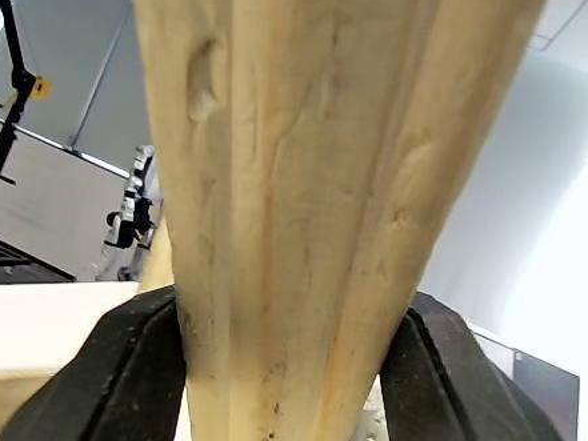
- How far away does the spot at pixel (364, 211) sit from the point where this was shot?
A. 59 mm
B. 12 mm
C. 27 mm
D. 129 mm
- A. 59 mm
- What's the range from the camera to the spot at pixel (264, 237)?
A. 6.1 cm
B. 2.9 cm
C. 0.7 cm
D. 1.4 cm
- A. 6.1 cm
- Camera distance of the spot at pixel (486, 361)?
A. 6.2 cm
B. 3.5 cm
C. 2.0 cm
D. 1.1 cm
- A. 6.2 cm
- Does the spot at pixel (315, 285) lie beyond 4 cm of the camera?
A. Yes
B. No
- A. Yes
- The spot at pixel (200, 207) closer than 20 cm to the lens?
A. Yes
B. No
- A. Yes
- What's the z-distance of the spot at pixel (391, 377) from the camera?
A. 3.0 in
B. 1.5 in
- A. 3.0 in
